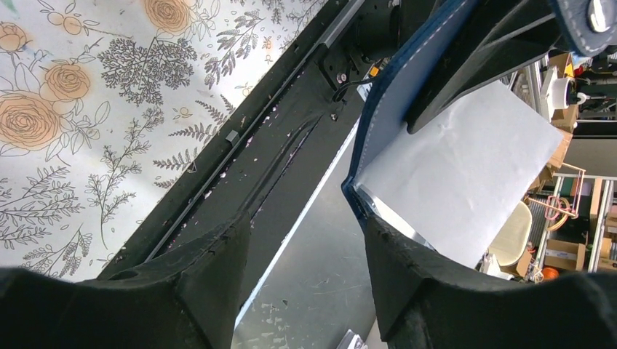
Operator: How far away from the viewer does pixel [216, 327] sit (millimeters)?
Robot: About 95 mm from the camera.
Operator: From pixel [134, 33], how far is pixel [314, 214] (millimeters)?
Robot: About 287 mm.
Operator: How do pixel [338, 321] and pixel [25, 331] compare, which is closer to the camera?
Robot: Pixel [25, 331] is closest.
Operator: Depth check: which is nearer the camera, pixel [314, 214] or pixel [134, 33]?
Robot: Pixel [134, 33], it seems.
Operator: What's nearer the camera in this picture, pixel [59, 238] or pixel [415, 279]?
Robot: Pixel [415, 279] is nearer the lens.
